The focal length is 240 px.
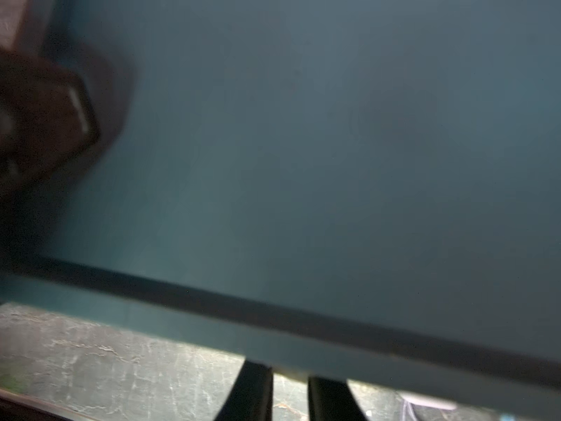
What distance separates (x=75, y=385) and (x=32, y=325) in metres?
0.088

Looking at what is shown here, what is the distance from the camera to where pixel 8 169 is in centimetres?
4.6

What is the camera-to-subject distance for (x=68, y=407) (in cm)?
27.8

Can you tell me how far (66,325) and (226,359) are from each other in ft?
0.649

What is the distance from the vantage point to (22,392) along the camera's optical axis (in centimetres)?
28.6

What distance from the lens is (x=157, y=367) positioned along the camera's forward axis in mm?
273

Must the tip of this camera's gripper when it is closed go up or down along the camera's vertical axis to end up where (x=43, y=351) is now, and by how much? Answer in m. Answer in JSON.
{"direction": "down", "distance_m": 0.106}

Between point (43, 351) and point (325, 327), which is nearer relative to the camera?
point (325, 327)

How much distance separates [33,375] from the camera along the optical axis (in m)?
0.287

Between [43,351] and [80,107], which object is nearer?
[80,107]

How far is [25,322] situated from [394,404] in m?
0.433

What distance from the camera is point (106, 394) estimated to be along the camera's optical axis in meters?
0.275

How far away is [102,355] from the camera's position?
28.1 cm

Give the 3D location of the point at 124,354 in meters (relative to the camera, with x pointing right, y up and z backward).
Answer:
(-0.179, -0.154, -0.279)

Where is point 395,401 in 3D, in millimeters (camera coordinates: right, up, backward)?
(119, -184, -243)

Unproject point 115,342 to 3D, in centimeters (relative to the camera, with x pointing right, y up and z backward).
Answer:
(-19.1, -14.2, -28.1)

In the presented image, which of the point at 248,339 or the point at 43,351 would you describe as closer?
the point at 248,339

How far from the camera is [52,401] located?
0.921 ft

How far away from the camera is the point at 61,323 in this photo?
0.954 ft

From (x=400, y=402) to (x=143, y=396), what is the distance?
27.7cm

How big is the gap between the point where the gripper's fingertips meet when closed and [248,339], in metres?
0.051

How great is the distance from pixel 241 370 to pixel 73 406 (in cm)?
34.2

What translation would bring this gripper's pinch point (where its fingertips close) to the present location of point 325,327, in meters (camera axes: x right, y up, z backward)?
(0.007, 0.024, 0.042)

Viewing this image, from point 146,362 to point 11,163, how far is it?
0.302 m
